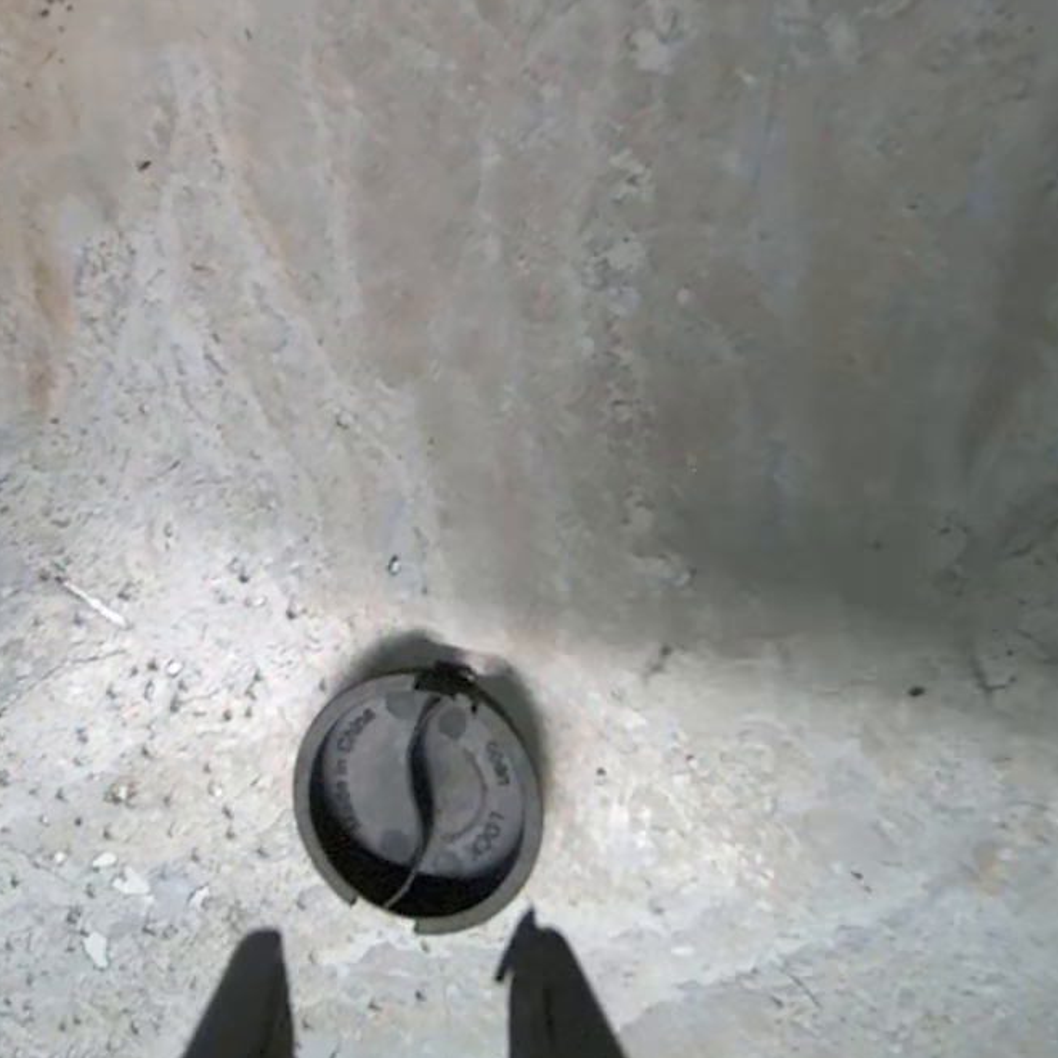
### Can you tell whether the loose black plug located at (421, 797) is broader than 8 centimetres? Return a boolean.
false

### What distance separates the loose black plug located at (421, 797) from the camera? Report lengths in centimeters.
16.0

